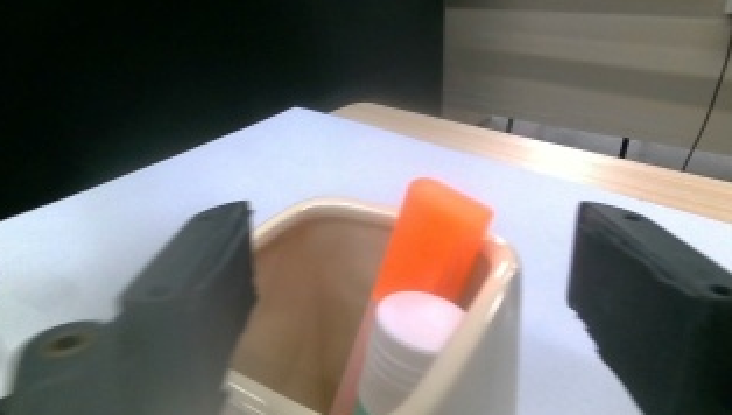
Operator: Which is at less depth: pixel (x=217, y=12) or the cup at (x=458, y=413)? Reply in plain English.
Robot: Pretty sure it's the cup at (x=458, y=413).
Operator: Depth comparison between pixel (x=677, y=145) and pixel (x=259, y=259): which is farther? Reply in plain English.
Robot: Pixel (x=677, y=145) is more distant.
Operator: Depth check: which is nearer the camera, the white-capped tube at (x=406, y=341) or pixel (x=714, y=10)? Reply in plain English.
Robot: The white-capped tube at (x=406, y=341) is nearer the lens.
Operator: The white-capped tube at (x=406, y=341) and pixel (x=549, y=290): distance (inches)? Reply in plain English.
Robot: Close to 7.2in.
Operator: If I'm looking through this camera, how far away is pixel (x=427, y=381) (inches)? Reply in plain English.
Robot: Around 4.0in.
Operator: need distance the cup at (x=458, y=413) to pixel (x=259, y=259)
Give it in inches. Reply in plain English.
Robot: Best guess: 3.2in.
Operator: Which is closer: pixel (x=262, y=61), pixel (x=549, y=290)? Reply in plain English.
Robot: Going with pixel (x=549, y=290).
